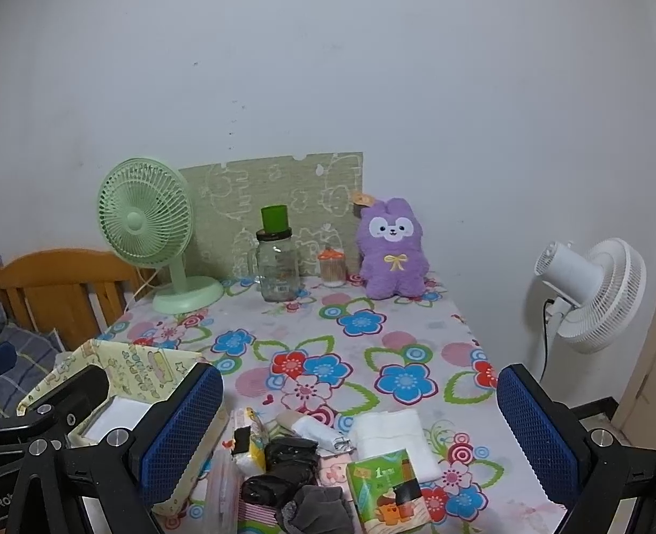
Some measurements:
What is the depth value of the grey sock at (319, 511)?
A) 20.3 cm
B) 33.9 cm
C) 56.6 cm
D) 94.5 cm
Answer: A) 20.3 cm
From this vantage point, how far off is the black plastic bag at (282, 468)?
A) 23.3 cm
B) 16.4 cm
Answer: A) 23.3 cm
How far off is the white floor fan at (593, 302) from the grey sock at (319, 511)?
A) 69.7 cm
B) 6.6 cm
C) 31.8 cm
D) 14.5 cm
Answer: A) 69.7 cm
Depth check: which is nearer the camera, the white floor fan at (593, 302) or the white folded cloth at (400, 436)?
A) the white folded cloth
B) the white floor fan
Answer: A) the white folded cloth
